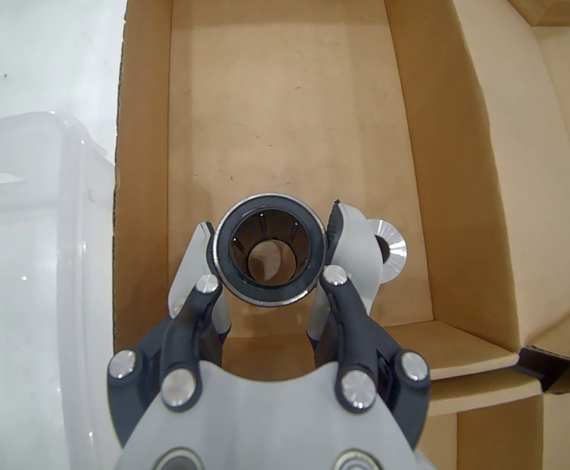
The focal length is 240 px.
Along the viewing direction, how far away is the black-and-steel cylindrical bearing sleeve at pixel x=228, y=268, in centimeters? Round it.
Depth: 11 cm.
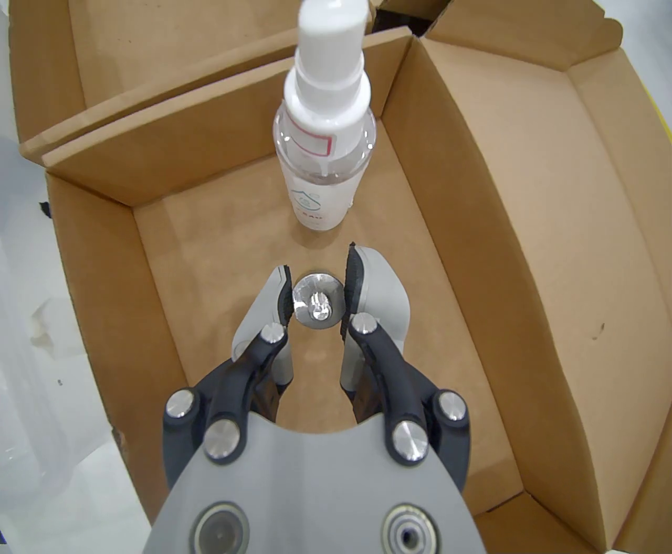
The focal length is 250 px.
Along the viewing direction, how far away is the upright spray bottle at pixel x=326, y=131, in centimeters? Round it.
Depth: 7 cm.
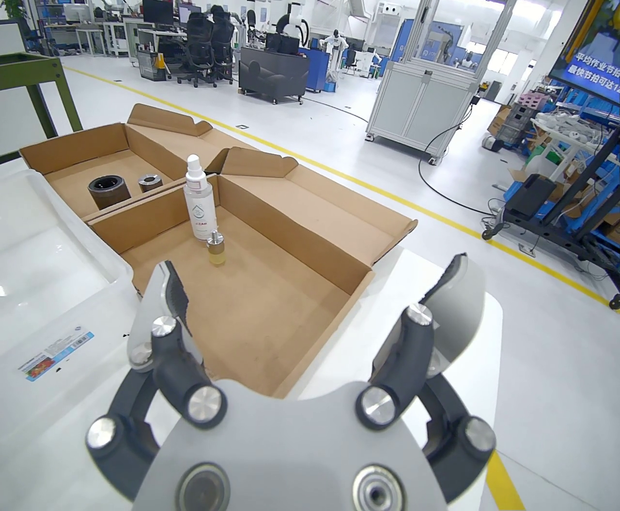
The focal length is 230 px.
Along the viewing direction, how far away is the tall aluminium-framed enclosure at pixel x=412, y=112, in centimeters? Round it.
Depth: 251 cm.
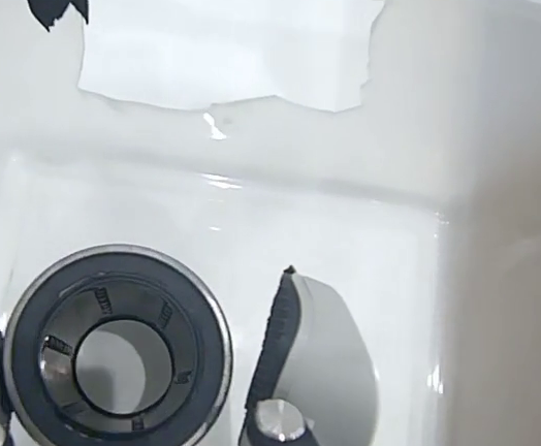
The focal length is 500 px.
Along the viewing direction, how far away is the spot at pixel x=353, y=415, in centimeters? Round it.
Depth: 10 cm.
